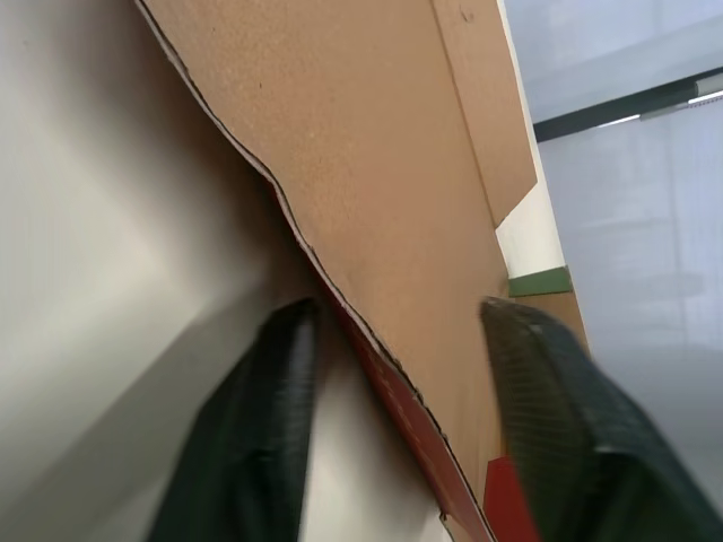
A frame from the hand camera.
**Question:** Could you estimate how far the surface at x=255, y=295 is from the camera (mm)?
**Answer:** It's about 94 mm away.

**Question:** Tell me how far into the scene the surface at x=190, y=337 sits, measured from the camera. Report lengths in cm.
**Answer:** I'd estimate 8.1 cm.

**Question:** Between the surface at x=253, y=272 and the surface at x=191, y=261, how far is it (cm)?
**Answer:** roughly 1.4 cm

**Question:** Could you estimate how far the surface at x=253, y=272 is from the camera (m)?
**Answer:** The surface at x=253, y=272 sits about 0.093 m away.

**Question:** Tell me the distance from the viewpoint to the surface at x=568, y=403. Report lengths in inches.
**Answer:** 2.5 in, roughly.

